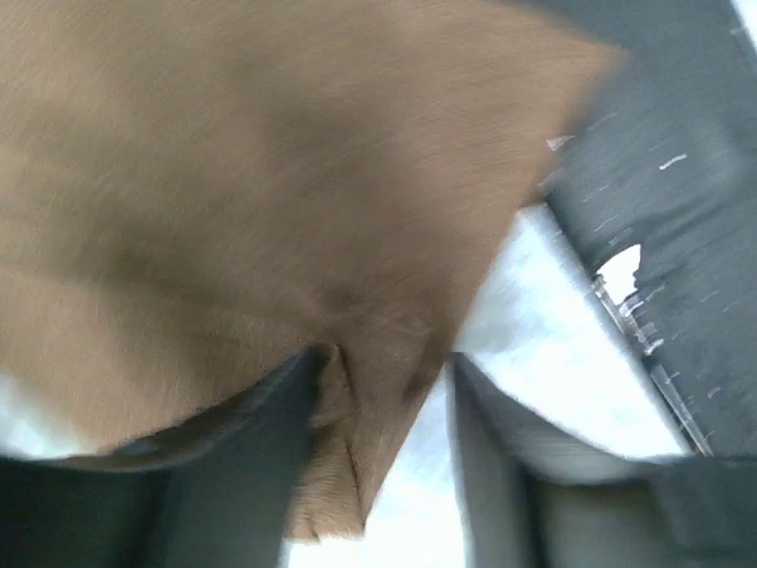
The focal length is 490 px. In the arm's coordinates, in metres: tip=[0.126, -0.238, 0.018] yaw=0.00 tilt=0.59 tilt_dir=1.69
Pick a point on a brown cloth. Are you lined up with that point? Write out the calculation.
Brown cloth: pixel (244, 181)
Going straight down, the gripper lands at: (381, 363)
Error right in the image ≈ -0.038 m
Error up in the image ≈ 0.053 m
Image right, in the arm's axes = (cos(yaw), sin(yaw)) = (cos(0.00), sin(0.00)) = (1.000, 0.000)
Image up, in the arm's axes = (-sin(yaw), cos(yaw)) = (0.000, 1.000)
Move = error right × image right + error up × image up = -0.038 × (1.000, 0.000) + 0.053 × (0.000, 1.000) = (-0.038, 0.053) m
New position = tip + move = (0.126, -0.238) + (-0.038, 0.053) = (0.088, -0.185) m
Distance to move = √((-0.038)² + 0.053²) = 0.065 m
Lined up (within 0.02 m)? 0.065 ≥ 0.02, so no
